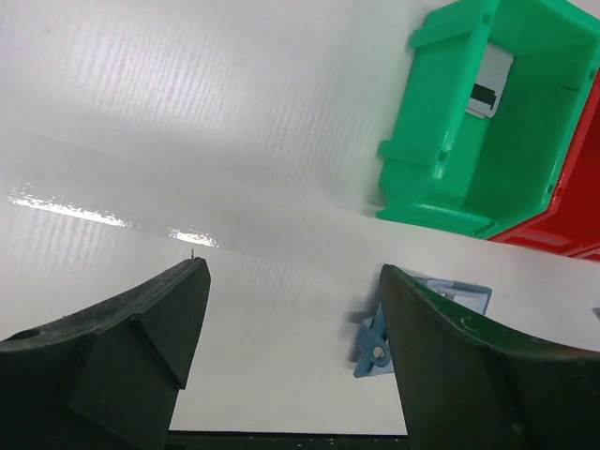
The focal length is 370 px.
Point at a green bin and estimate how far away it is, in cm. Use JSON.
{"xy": [465, 173], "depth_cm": 34.8}
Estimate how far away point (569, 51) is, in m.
0.282
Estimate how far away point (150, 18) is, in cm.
23.4
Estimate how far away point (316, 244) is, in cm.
31.5
